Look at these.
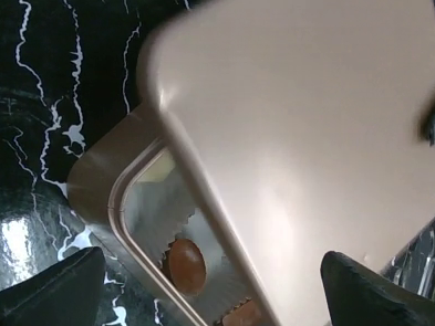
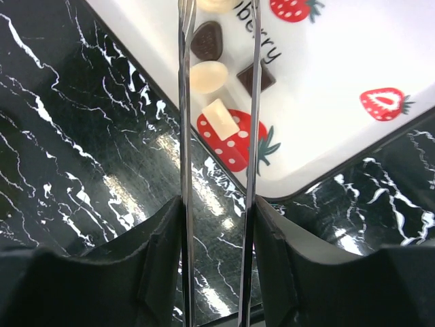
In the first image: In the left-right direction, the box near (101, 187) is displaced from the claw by 5.0 cm left.
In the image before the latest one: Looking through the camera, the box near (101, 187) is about 19.0 cm away.
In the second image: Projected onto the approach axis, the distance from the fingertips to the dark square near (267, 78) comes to 13.8 cm.
